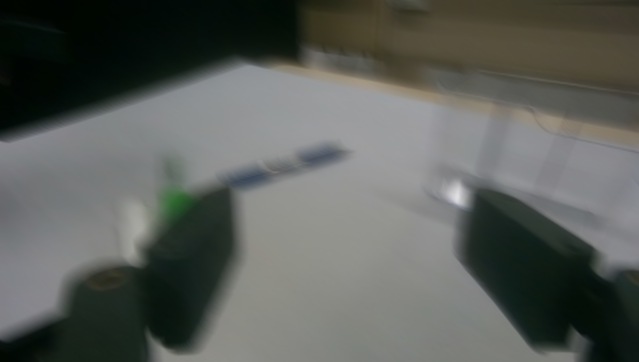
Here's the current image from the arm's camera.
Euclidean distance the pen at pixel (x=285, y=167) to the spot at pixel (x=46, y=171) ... 27.2 centimetres
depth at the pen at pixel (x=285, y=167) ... 34.0 centimetres
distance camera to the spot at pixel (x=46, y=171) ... 36.4 centimetres
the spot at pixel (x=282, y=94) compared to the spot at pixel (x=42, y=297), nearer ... the spot at pixel (x=42, y=297)
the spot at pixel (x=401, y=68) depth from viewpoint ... 193.2 centimetres
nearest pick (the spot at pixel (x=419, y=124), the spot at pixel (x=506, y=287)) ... the spot at pixel (x=506, y=287)
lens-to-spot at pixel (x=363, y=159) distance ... 35.7 centimetres
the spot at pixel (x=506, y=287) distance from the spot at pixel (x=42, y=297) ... 28.8 centimetres
